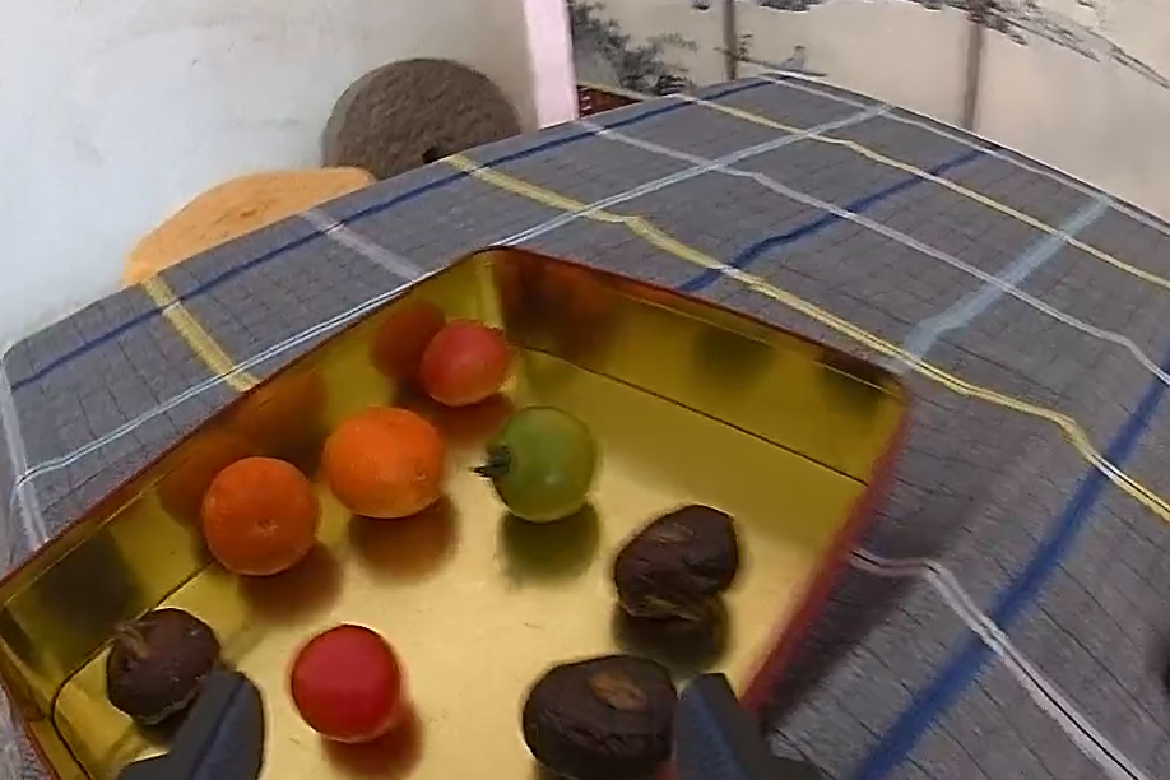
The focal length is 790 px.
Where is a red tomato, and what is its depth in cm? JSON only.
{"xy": [347, 681], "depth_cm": 19.1}
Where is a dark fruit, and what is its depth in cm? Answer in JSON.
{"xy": [598, 719], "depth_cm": 16.8}
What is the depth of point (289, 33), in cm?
138.5
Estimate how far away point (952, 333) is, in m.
0.300
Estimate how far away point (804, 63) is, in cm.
111.2
